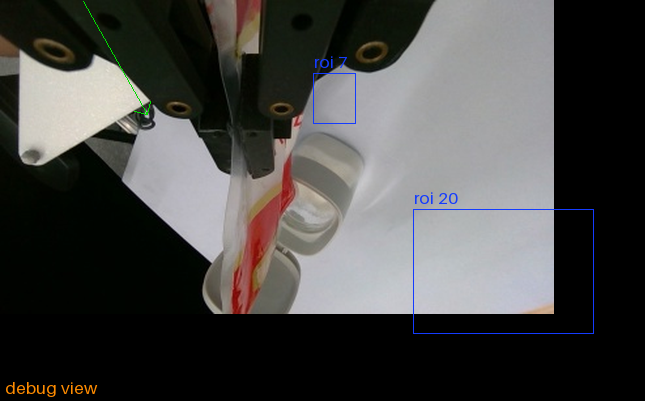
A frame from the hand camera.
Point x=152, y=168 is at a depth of 460 millimeters.
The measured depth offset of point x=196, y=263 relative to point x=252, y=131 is 1035 millimeters.
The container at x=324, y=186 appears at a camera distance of 229 millimeters.
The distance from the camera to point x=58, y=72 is 102 millimeters.
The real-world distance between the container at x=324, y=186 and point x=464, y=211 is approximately 162 millimeters.
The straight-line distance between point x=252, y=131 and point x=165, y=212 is 463 millimeters.
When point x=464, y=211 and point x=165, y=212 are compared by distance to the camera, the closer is point x=464, y=211.
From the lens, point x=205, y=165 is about 407 millimeters away.
